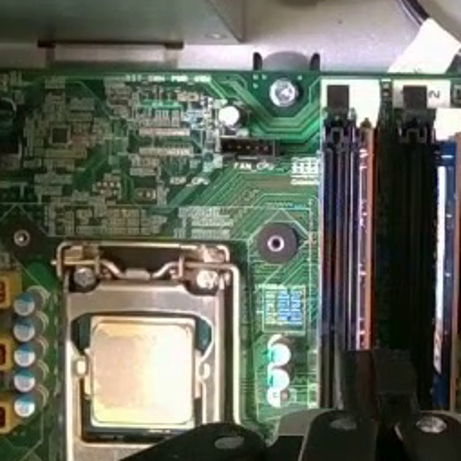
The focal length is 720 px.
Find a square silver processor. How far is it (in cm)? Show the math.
Pixel: (141, 357)
Edge pixels: (141, 317), (141, 427)
Span in pixels = 427 - 317 = 110 px
Real span ~ 3.2 cm
Depth = focal length * real span / span in pixels = 720 * 3.2 / 110 = 20.9 cm
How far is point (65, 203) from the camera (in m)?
0.208
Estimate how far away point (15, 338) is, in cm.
20.7
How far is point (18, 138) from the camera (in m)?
0.208
